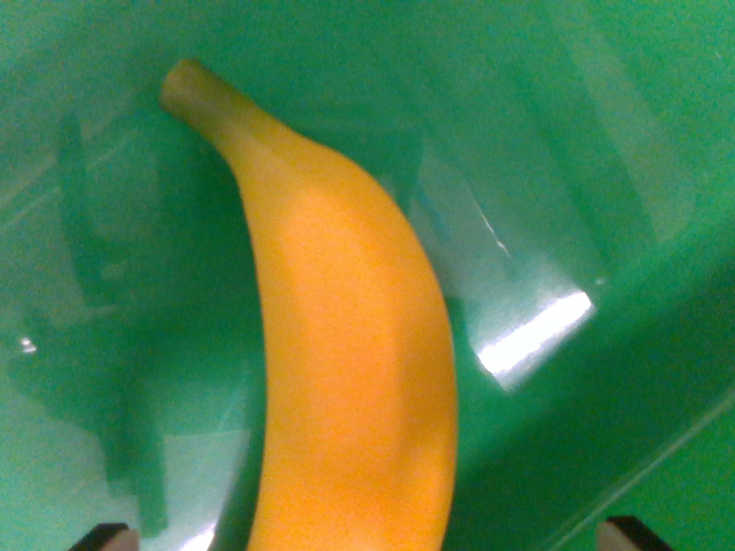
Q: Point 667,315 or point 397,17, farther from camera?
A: Point 667,315 is farther.
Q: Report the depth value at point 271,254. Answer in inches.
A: It's 4.7 in away.
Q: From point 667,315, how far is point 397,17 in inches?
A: About 3.7 in apart.
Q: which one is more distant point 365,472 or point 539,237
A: Point 539,237 is deeper.
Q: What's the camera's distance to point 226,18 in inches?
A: Depth: 5.4 in.
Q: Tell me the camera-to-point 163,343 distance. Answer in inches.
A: 5.7 in, roughly.
